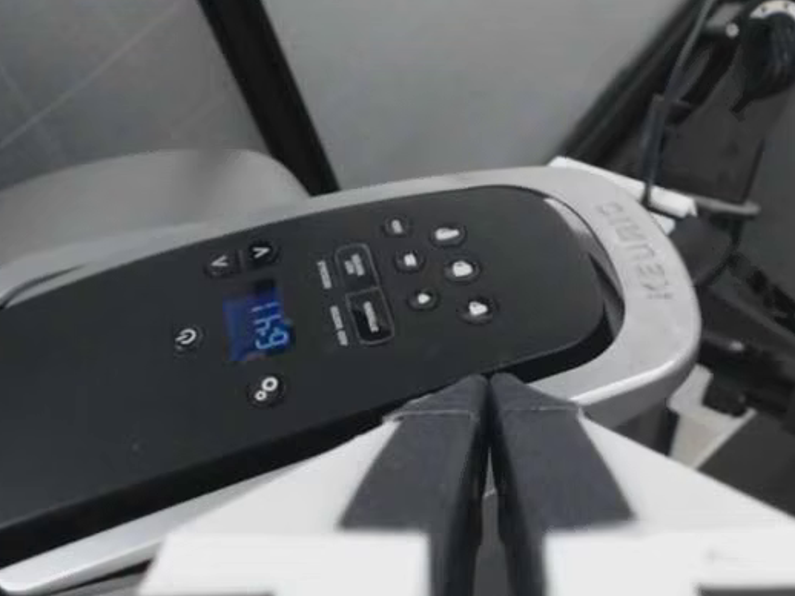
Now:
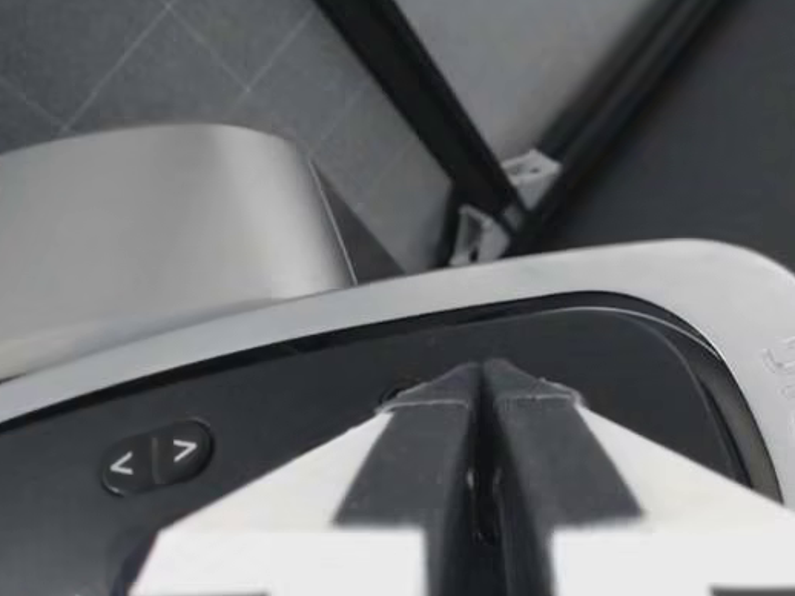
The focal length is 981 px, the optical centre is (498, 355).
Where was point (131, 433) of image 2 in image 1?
[221, 253]
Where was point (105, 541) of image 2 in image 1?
[205, 303]
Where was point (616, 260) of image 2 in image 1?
[513, 172]
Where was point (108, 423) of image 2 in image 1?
[204, 251]
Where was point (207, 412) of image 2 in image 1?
[272, 240]
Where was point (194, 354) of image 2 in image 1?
[259, 220]
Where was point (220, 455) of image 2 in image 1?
[282, 257]
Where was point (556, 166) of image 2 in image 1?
hidden
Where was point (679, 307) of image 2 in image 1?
[549, 191]
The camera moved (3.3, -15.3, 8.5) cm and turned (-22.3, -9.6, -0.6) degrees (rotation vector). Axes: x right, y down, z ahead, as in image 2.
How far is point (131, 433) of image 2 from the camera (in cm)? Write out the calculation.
Match in image 1: (221, 253)
Lens distortion: small
With the camera's turn undone = (221, 253) rotated by (22.3, 9.6, 0.6) degrees = (374, -163)
Shift in y = -163 − 433 = -596 px
Pixels from centre = -163 − 355 = -518 px
Depth = (focal length × move down − pixels from centre × move ahead) ÷ shift = (981 × (-15.3) − (-518) × 8.5) ÷ (-596) = (-15009.3 − (-4403)) ÷ (-596) = -10606.3 ÷ (-596) = 17.8 cm
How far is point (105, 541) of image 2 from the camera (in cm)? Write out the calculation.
Match in image 1: (205, 303)
Lens distortion: small
With the camera's turn undone = (205, 303) rotated by (22.3, 9.6, 0.6) degrees = (361, -103)
Shift in y = -103 − 541 = -644 px
Pixels from centre = -103 − 355 = -458 px
Depth = (focal length × move down − pixels from centre × move ahead) ÷ shift = (981 × (-15.3) − (-458) × 8.5) ÷ (-644) = (-15009.3 − (-3893)) ÷ (-644) = -11116.3 ÷ (-644) = 17.3 cm
